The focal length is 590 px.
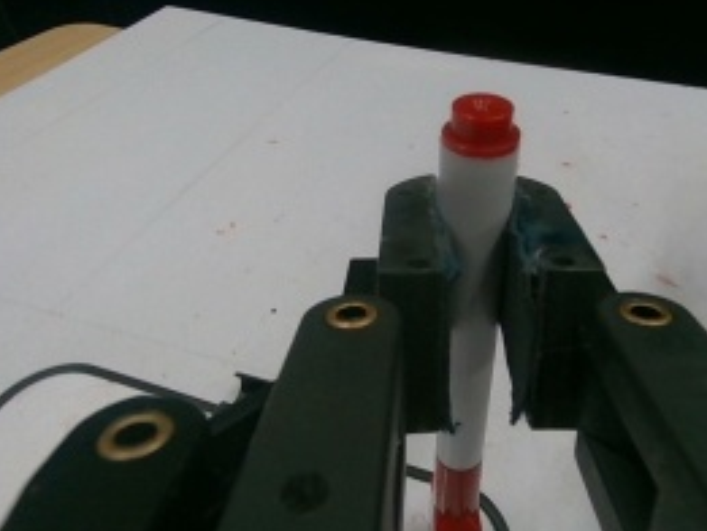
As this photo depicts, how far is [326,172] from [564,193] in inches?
4.57

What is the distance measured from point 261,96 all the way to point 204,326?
18.2 centimetres

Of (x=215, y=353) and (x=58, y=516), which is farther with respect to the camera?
(x=215, y=353)

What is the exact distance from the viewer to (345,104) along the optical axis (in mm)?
345

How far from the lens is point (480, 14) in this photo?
23.59 inches

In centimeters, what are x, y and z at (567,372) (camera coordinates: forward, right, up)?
(8.2, 3.1, -1.6)

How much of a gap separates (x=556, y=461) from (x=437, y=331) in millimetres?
112

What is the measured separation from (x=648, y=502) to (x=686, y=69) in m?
0.56

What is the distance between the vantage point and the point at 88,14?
39.48 inches

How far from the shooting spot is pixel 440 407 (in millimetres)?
84

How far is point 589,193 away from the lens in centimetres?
26.9

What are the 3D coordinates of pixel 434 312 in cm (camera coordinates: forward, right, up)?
(8.1, 1.1, -0.7)

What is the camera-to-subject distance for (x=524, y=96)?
1.132 ft

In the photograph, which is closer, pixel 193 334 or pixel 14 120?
pixel 193 334

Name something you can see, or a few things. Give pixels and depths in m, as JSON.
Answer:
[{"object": "marker", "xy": [467, 334], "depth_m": 0.103}]

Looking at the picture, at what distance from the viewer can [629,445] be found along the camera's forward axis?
0.230 feet

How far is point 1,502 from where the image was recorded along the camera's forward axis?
17.2 centimetres

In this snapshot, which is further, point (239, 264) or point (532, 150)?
point (532, 150)
